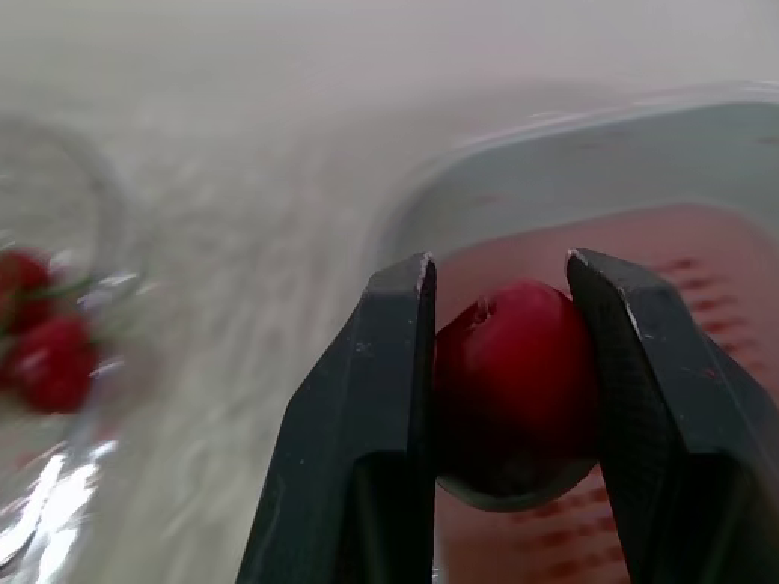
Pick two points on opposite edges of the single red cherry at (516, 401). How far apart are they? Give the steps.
True size ≈ 3.1 cm
Endpoints: (516, 283), (516, 509)
Size in the image = 509 - 283 = 226 px
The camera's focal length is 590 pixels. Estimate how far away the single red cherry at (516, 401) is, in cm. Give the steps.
Depth = focal length * true size / size in the image = 590 * 3.1 / 226 = 8.1 cm
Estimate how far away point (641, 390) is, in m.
0.065
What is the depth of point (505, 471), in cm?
7.8
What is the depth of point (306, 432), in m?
0.061
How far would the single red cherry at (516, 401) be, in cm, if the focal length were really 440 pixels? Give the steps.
Depth = focal length * true size / size in the image = 440 * 3.1 / 226 = 6.0 cm
